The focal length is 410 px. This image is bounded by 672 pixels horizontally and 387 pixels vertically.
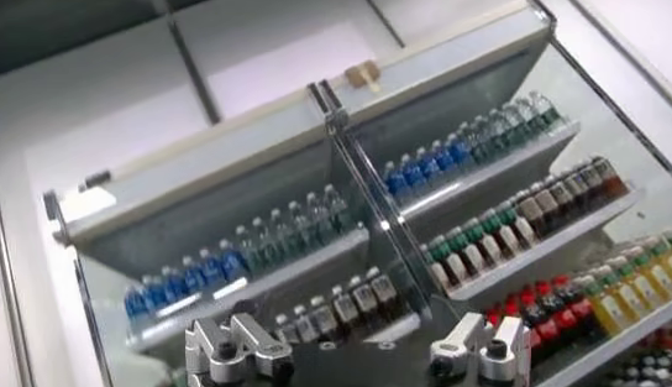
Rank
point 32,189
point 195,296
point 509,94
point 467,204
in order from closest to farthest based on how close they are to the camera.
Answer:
1. point 195,296
2. point 467,204
3. point 509,94
4. point 32,189

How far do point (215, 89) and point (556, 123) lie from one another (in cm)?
198.2

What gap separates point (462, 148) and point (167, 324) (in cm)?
124.6

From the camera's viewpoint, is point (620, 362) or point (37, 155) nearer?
point (620, 362)

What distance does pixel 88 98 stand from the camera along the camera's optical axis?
2.509 m

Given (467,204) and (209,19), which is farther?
(209,19)

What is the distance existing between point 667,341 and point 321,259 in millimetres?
1207

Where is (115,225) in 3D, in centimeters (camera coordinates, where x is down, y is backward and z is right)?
(10.4, -128.9, -71.4)

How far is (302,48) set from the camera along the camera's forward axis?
110.25 inches

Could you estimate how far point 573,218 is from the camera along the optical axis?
1.518 meters

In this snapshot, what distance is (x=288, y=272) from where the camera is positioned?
136.8cm

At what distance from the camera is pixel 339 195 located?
5.039 ft

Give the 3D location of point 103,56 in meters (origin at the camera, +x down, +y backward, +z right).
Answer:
(-0.904, -2.660, -1.541)

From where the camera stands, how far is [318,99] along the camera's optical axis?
1.427 metres

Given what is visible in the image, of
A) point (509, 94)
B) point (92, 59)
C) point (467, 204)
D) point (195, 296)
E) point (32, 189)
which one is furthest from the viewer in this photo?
point (92, 59)

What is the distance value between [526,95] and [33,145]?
104.42 inches

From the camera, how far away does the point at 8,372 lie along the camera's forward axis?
181.8 cm

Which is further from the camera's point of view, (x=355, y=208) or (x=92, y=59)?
(x=92, y=59)

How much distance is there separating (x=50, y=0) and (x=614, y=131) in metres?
3.110

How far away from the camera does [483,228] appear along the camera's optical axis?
1.475m

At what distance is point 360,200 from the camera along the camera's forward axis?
1384 millimetres

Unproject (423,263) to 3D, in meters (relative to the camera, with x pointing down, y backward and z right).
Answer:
(0.216, -1.251, 0.266)

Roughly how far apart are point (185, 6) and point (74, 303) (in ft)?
6.950
